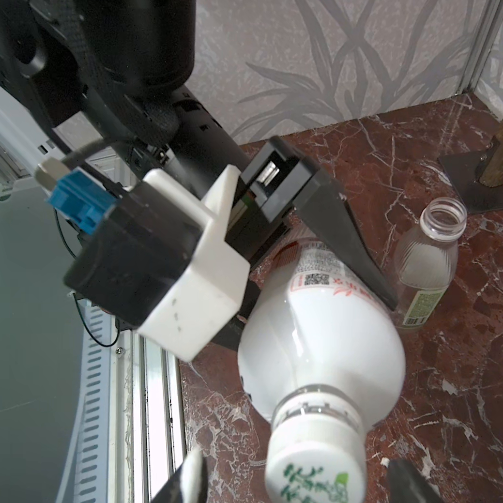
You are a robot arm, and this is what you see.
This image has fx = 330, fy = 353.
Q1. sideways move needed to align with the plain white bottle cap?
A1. 0.5cm to the right.

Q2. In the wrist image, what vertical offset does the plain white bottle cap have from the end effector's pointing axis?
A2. Just 0.9cm up.

